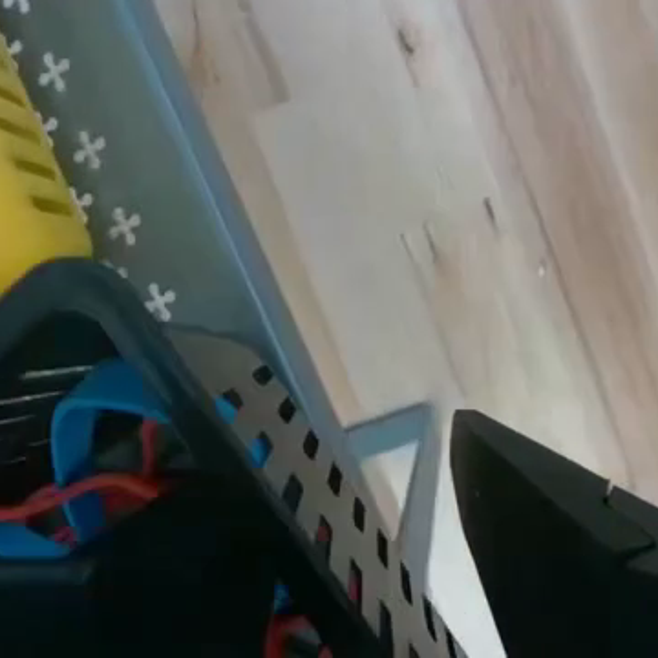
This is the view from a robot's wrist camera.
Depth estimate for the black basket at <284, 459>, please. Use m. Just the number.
0.088
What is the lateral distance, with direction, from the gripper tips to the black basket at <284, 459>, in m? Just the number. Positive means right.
-0.016
